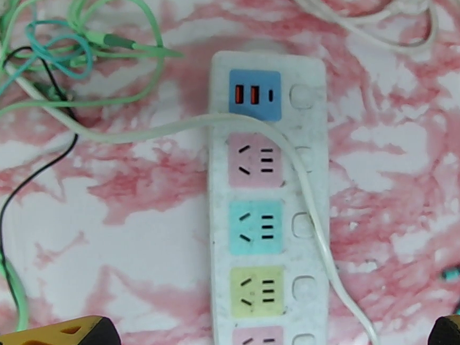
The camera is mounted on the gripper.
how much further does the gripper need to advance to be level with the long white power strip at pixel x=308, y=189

Estimated 0.128 metres.

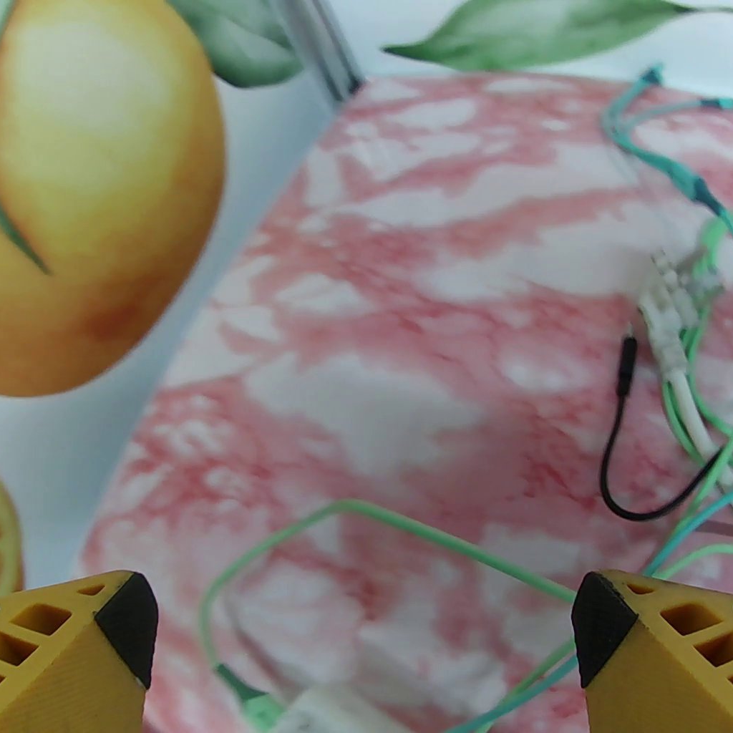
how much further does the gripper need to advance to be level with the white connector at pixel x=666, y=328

Estimated 0.079 metres.

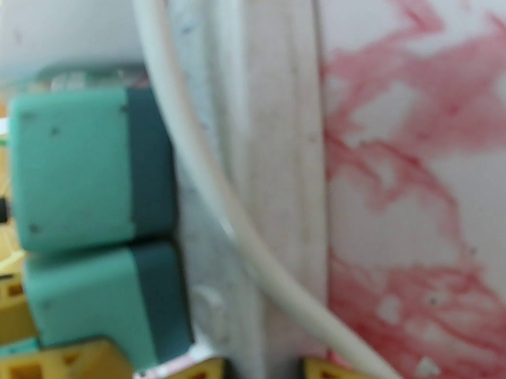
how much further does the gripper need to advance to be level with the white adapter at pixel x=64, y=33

Estimated 0.032 metres.

